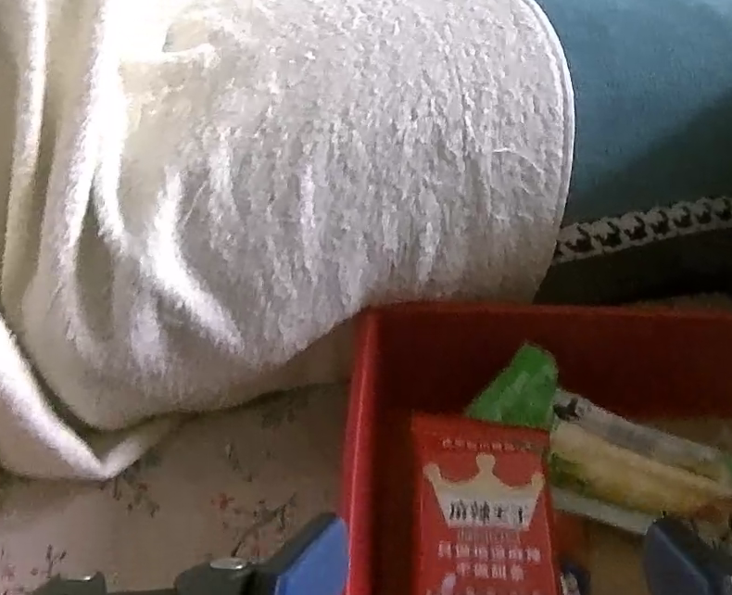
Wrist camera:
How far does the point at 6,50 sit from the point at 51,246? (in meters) 0.077m
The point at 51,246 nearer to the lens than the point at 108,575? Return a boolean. true
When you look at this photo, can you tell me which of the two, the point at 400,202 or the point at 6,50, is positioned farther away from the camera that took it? the point at 400,202
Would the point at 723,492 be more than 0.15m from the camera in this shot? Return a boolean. true
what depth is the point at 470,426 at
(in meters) 0.298m
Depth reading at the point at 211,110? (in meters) 0.269m
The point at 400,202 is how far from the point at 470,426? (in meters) 0.101m
